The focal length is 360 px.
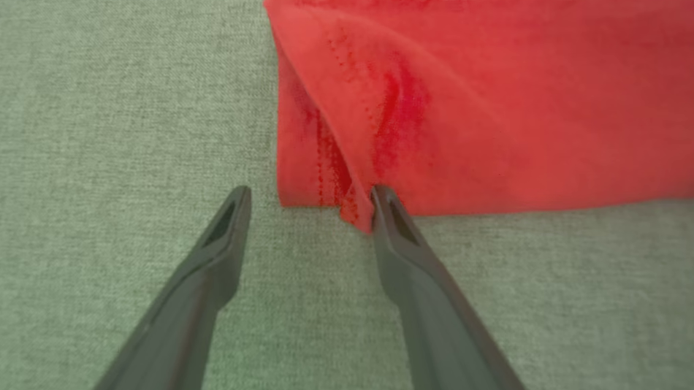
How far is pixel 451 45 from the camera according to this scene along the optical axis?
12.8cm

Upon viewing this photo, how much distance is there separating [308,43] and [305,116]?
24mm

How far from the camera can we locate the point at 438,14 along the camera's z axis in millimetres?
131

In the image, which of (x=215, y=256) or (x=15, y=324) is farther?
(x=15, y=324)

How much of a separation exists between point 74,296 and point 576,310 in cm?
15.2

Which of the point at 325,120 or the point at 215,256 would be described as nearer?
the point at 215,256

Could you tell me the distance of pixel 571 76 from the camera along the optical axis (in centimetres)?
12.6

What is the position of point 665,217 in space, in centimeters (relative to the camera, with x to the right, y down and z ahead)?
(9.6, 0.7, 11.4)

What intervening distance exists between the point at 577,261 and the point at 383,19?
0.332 feet

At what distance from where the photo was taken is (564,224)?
112 mm

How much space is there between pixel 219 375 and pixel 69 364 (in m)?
0.048

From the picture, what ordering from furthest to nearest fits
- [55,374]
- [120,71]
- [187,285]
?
[120,71] → [55,374] → [187,285]

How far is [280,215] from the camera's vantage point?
0.110 meters

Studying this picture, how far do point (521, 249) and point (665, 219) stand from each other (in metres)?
0.046

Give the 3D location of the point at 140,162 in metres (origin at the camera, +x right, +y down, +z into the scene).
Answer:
(-0.069, -0.011, 0.112)

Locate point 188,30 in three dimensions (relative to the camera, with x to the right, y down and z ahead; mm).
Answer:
(-59, -62, 125)

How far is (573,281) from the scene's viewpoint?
109mm

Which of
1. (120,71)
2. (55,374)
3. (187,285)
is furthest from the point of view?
(120,71)

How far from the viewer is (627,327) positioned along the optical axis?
0.350 feet

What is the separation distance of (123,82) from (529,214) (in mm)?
145

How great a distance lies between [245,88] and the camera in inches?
4.68

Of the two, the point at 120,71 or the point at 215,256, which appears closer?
the point at 215,256

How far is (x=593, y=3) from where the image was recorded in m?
0.132
